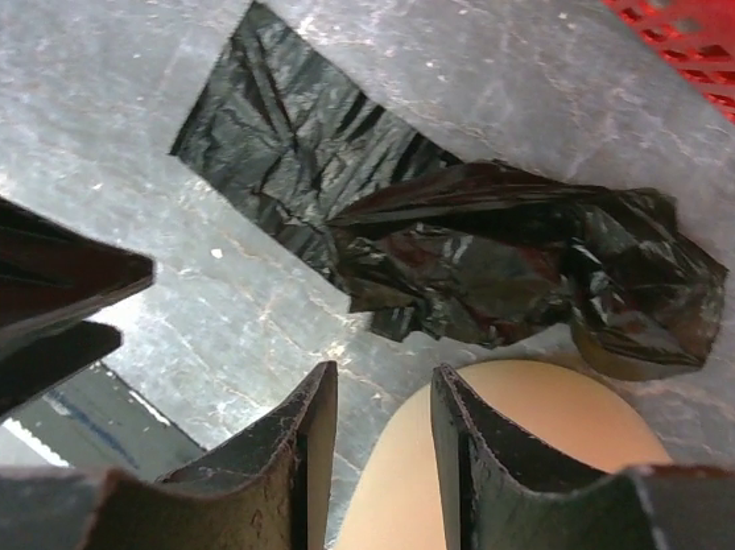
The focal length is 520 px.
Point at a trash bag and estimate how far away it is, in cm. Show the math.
Pixel: (480, 252)
Opposite edges: (511, 343), (540, 177)
Apparent span = √((540 − 511)² + (343 − 177)²) = 169 px
Actual span ≈ 9.5 cm
Distance = focal length × actual span ÷ apparent span = 520 × 9.5 ÷ 169 = 29.2 cm
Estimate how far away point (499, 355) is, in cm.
36.4
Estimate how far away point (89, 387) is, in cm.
43.8
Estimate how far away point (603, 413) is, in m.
0.294
